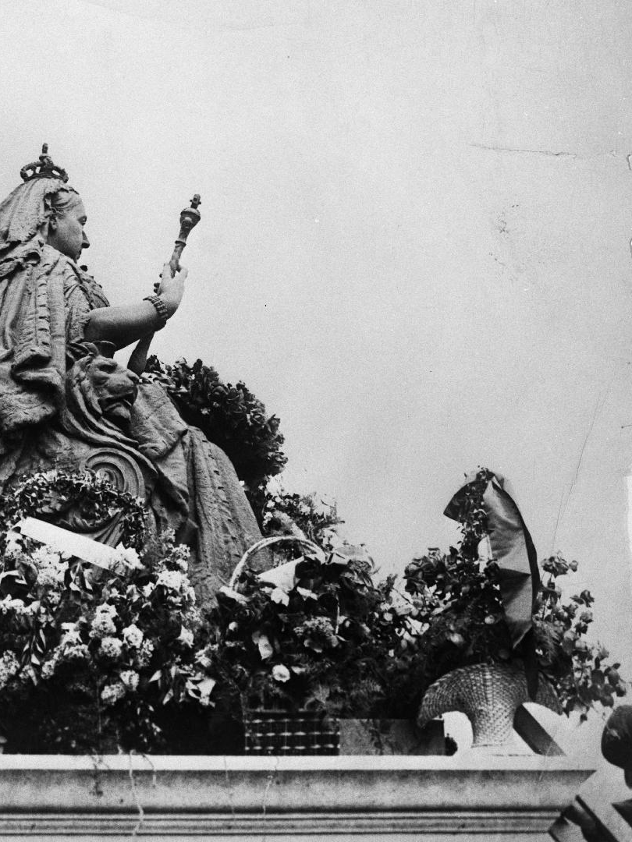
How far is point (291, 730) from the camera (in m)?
6.301
